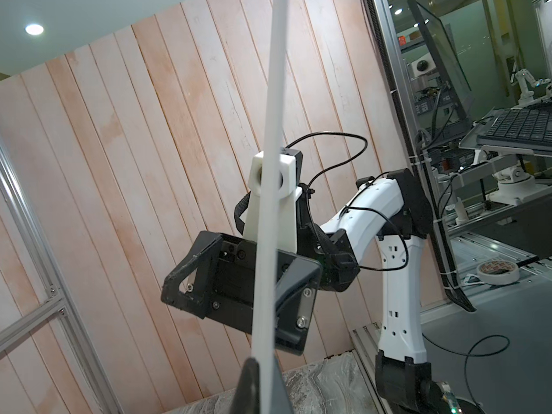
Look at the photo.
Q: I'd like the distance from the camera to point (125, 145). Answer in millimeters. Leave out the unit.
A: 735
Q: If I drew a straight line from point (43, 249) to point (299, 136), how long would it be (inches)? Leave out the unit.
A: 28.4
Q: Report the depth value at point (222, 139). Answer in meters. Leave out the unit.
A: 0.742
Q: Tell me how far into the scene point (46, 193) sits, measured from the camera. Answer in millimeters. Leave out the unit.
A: 741
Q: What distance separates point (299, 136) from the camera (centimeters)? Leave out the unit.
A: 74.1
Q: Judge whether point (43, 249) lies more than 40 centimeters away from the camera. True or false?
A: true
